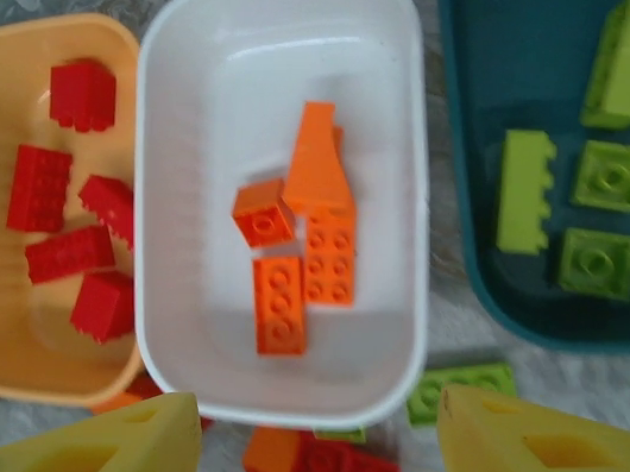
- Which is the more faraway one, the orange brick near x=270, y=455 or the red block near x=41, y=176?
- The red block.
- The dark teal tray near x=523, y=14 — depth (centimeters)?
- 27.4 centimeters.
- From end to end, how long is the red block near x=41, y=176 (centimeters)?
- 6.2 centimeters.
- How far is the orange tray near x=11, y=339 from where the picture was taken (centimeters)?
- 34.3 centimeters.
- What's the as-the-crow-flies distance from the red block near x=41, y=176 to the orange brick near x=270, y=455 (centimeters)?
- 25.7 centimeters.
